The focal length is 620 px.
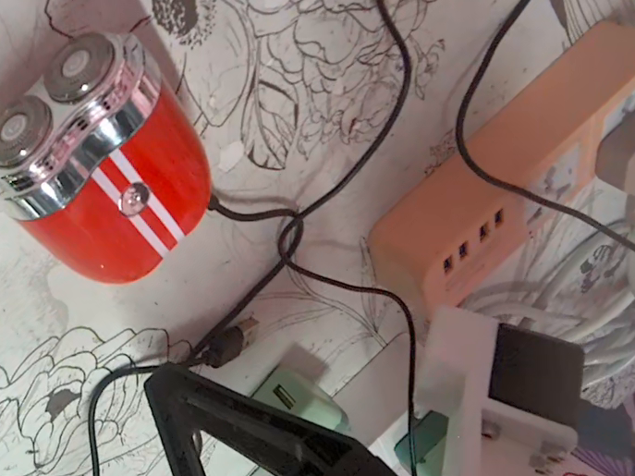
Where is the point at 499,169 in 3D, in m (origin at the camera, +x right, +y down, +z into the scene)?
(0.075, -0.031, 0.338)

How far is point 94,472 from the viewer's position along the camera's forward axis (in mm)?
281

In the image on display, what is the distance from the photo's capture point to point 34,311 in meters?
0.206

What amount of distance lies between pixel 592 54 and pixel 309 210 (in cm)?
16.3

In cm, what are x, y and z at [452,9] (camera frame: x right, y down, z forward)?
(5.0, -8.7, 28.6)

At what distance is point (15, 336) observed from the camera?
0.677 feet

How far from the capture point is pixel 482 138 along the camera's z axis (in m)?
0.348

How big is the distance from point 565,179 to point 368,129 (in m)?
0.116

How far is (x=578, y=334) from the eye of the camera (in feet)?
1.774

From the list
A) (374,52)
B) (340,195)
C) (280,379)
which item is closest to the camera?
(374,52)

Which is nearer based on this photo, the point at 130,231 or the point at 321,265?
the point at 130,231

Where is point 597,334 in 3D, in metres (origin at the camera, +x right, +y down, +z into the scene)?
(0.190, 0.064, 0.593)

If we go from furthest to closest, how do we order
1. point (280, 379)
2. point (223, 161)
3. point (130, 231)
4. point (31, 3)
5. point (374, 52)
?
point (280, 379) → point (374, 52) → point (223, 161) → point (130, 231) → point (31, 3)

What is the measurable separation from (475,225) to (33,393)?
0.207 metres

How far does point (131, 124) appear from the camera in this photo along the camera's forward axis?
0.153 meters

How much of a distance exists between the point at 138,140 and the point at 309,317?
0.631ft

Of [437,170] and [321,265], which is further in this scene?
[437,170]

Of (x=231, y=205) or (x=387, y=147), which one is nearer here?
(x=231, y=205)

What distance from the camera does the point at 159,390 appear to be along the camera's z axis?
9.71 inches

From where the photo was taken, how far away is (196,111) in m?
0.214

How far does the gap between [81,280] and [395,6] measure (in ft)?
0.502

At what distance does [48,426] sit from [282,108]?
5.98 inches

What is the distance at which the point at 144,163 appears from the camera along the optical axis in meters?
0.163
